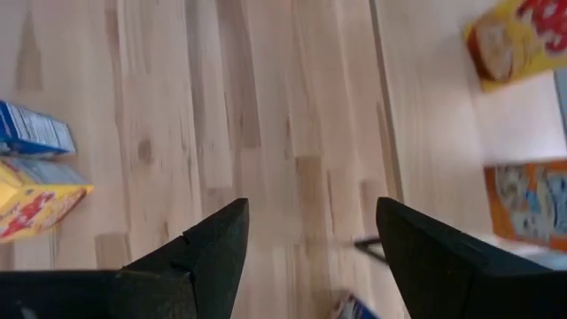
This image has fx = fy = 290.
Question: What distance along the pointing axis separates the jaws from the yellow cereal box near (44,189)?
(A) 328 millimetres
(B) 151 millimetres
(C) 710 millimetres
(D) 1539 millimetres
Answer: B

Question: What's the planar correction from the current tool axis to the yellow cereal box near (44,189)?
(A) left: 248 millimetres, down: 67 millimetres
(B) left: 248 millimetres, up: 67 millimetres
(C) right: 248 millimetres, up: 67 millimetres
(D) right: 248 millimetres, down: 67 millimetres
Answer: A

